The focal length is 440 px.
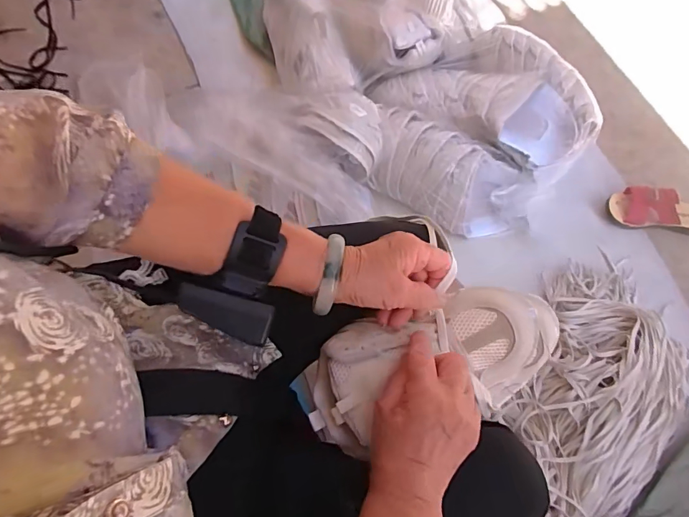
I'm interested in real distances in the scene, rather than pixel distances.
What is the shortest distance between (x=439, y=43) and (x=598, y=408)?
0.735 metres

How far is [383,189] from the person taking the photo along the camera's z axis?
2.811 feet

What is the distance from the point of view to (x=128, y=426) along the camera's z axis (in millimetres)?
230

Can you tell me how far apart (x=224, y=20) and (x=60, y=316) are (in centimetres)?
108.9

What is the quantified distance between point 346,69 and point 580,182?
0.552 meters

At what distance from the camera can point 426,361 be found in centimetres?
33.4

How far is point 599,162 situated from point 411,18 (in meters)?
0.505

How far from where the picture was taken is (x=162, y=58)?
1078mm

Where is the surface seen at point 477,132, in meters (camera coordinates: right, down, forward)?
(0.254, -0.239, 0.809)

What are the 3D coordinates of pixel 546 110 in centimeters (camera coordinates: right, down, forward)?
(40.3, -29.3, 83.3)

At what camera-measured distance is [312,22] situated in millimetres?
874

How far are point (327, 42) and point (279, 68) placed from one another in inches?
5.32

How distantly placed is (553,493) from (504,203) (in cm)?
52.7

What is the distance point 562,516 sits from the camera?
0.655 metres

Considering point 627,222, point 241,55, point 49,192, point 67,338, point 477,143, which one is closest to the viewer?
point 67,338

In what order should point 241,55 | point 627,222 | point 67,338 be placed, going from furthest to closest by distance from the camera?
1. point 241,55
2. point 627,222
3. point 67,338

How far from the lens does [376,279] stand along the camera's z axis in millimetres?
340

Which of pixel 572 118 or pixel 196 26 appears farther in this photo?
pixel 196 26

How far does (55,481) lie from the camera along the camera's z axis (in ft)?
0.585

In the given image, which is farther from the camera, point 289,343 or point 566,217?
point 566,217

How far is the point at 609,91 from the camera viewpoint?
1.067 m

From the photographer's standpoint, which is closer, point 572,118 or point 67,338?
point 67,338

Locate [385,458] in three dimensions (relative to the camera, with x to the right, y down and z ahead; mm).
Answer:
(30, 143, 311)
